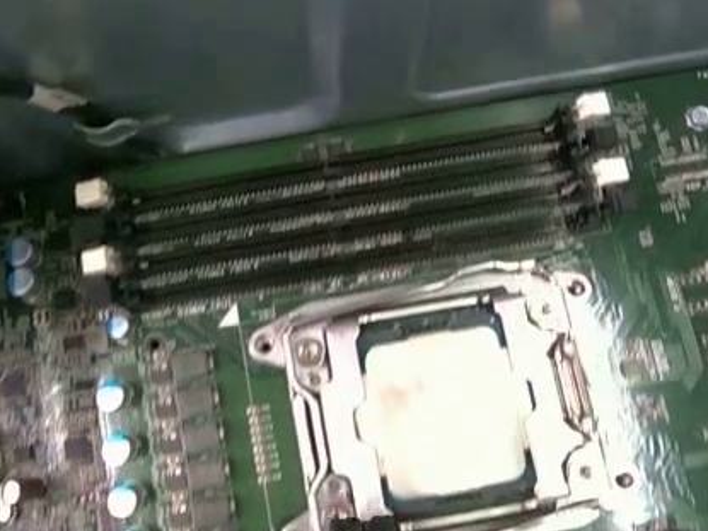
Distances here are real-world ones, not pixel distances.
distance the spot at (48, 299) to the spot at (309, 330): 8.1 centimetres
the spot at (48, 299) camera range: 20.2 centimetres
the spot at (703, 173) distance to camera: 21.6 centimetres
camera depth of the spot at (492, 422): 19.0 centimetres
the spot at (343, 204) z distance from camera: 20.8 centimetres
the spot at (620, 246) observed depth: 21.0 centimetres
